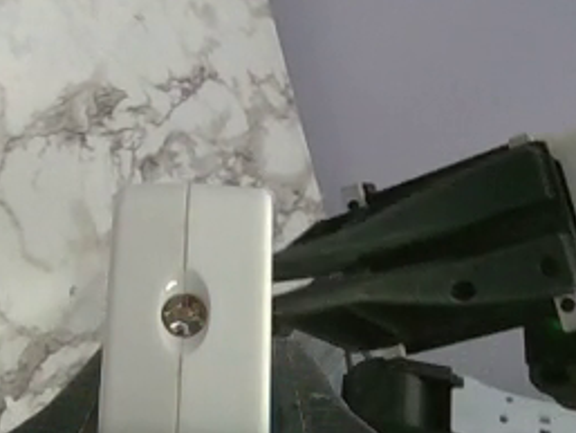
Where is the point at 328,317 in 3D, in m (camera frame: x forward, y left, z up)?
(0.347, -0.016, -0.040)

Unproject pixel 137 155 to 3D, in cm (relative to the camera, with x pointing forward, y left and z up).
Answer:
(58.9, 10.1, 4.0)

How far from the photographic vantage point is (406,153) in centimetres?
87.2

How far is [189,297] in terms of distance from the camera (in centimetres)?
10.1

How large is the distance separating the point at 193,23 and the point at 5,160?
10.76 inches

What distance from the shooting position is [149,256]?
0.103m

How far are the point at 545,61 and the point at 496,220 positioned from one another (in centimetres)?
51.6

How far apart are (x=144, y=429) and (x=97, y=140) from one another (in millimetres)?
472

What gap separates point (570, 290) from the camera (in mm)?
327

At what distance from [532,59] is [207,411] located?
76.7cm

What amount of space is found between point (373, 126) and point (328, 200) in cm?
8.9

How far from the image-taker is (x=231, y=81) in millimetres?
741

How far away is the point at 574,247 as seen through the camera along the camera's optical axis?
0.330 metres

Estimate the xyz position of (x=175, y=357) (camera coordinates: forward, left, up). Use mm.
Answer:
(98, 13, -16)

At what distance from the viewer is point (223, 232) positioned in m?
0.104

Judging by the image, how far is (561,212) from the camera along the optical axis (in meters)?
0.330

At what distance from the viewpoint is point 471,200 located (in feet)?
1.092

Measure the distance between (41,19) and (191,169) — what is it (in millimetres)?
174
